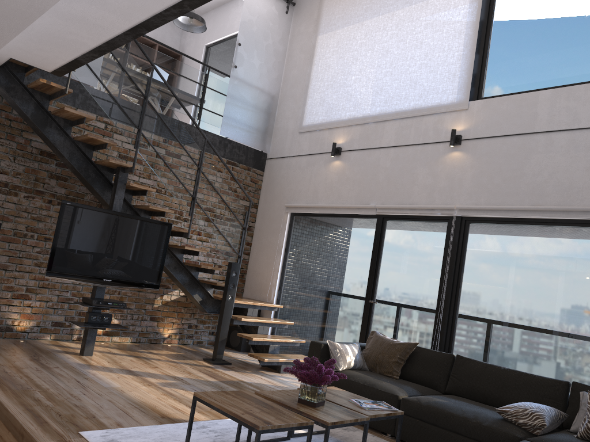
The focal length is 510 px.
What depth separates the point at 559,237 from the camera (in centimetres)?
465

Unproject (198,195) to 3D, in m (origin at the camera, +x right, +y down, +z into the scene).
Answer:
(-1.12, -0.39, 5.91)

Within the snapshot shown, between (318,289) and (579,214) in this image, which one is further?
(318,289)

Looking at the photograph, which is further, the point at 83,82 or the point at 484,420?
the point at 83,82

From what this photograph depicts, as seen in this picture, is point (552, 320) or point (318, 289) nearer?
point (552, 320)

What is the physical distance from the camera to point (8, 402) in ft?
11.3

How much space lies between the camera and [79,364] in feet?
16.0

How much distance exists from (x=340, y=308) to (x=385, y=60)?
317 centimetres

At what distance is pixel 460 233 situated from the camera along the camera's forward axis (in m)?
5.33

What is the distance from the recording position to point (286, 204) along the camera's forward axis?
730 cm

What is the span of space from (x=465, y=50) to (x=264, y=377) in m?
4.24

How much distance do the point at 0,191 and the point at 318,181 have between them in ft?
12.3

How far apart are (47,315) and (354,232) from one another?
3.70 meters

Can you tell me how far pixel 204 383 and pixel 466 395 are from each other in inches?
94.7

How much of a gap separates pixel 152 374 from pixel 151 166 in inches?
85.2

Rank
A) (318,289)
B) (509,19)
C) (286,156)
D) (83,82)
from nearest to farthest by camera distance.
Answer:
(83,82)
(509,19)
(318,289)
(286,156)

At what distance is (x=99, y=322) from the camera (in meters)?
5.22

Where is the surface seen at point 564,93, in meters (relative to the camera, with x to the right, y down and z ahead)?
(2.52, -1.27, 4.78)

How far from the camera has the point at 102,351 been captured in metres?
5.64

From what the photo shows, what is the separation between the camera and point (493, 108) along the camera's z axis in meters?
5.27

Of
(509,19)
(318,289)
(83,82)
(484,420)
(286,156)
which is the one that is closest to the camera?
(484,420)

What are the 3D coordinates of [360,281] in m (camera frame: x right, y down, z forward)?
(0.79, 0.64, 6.18)

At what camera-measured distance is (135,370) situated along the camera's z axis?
4963mm
